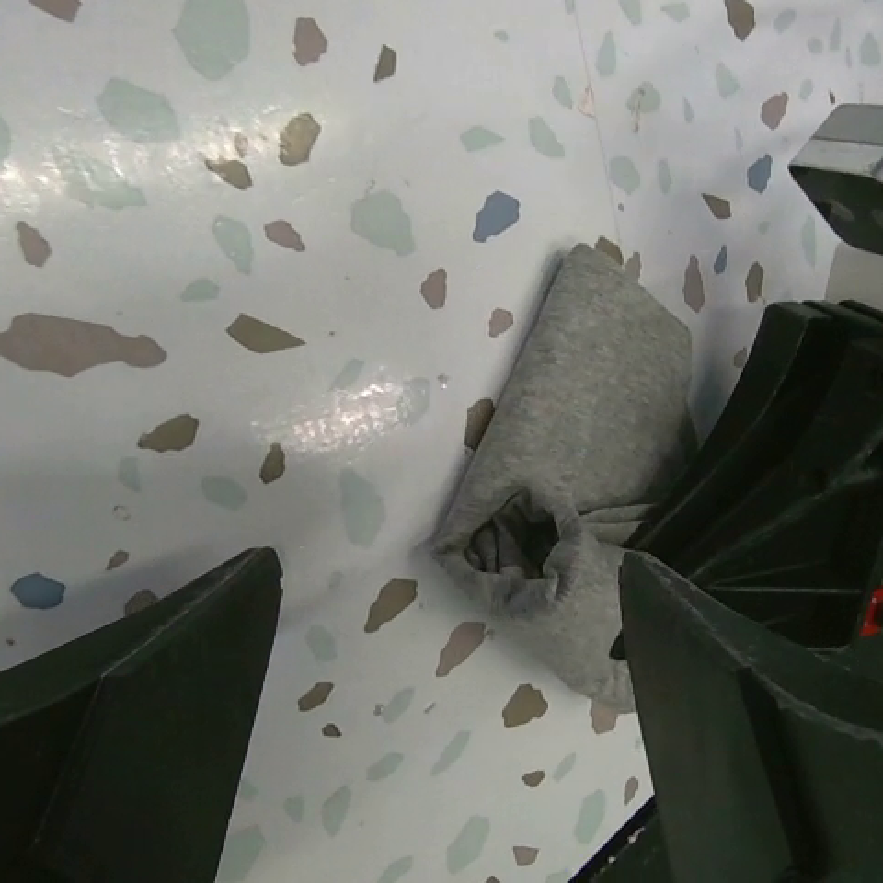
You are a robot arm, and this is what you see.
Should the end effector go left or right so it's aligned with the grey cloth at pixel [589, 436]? Right, I think.
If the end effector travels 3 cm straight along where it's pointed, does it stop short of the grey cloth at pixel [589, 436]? yes
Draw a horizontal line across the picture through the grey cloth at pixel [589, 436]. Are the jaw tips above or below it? In the picture, the jaw tips are below the grey cloth at pixel [589, 436].
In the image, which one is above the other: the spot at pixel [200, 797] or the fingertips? The fingertips appear above the spot at pixel [200, 797] in the image.
